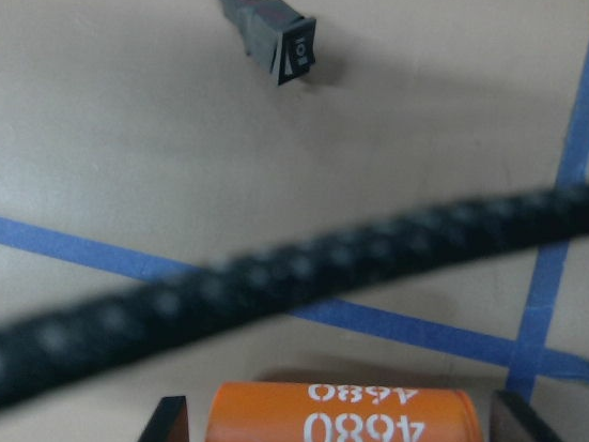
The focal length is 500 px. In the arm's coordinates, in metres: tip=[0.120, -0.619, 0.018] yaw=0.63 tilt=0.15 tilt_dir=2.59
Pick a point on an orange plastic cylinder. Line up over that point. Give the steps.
Orange plastic cylinder: pixel (283, 432)
Where the gripper would land: (335, 404)
Offset right in the picture ≈ -0.014 m
Offset up in the picture ≈ 0.000 m
Picture right, in the arm's axes = (cos(yaw), sin(yaw)) = (cos(0.63), sin(0.63)) = (0.808, 0.589)
Picture up, in the arm's axes = (-sin(yaw), cos(yaw)) = (-0.589, 0.808)
Move = offset right * picture right + offset up * picture up = -0.014 * (0.808, 0.589) + 0.000 * (-0.589, 0.808) = (-0.011, -0.008) m
Goal = tip + move = (0.120, -0.619) + (-0.011, -0.008) = (0.109, -0.627) m
Length of the move = sqrt((-0.011)^2 + (-0.008)^2) = 0.014 m
Lined up before moving (within 0.02 m)? 0.014 < 0.02, so yes
